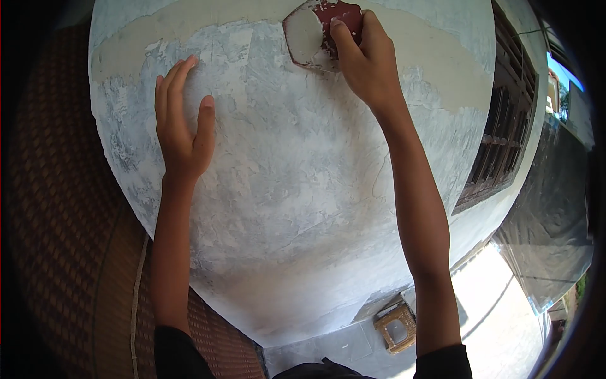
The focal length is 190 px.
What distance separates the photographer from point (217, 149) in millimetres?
248

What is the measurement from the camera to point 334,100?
9.84 inches

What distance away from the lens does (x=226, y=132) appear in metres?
0.24

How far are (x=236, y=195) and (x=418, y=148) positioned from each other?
0.885 feet

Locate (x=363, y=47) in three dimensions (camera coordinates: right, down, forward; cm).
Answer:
(6.0, -14.4, 14.4)

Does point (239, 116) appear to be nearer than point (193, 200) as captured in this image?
Yes

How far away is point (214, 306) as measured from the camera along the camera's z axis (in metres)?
0.53

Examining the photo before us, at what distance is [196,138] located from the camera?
0.18 metres

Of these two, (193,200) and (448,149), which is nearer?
(193,200)

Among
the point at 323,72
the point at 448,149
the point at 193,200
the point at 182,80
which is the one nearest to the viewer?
the point at 182,80

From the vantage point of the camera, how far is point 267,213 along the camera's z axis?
1.124 feet

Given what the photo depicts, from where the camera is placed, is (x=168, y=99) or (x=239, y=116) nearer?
(x=168, y=99)

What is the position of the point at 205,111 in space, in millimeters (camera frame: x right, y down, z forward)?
(-102, -87, 172)

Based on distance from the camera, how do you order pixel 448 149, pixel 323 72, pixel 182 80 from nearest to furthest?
pixel 182 80 → pixel 323 72 → pixel 448 149

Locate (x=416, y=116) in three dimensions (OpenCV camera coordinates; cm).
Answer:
(21.0, -14.4, 29.3)

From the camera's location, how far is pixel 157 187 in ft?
0.82

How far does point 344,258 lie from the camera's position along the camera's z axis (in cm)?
51.4

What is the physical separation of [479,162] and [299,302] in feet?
3.02

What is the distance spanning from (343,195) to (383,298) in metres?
1.00

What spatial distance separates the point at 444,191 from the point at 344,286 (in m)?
0.48

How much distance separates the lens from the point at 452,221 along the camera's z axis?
0.62 metres

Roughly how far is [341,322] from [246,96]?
4.581 feet

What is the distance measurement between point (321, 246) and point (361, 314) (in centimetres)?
103.3
